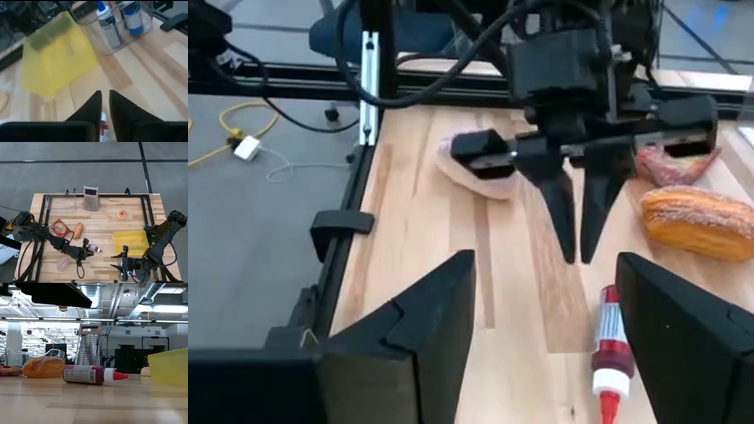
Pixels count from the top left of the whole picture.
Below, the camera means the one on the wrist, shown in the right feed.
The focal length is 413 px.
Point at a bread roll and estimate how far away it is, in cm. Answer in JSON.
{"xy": [705, 223], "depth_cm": 42.8}
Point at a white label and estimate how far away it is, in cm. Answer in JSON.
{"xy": [610, 320], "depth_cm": 36.4}
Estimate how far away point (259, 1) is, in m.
3.19
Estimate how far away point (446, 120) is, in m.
0.61
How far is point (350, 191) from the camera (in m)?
0.47
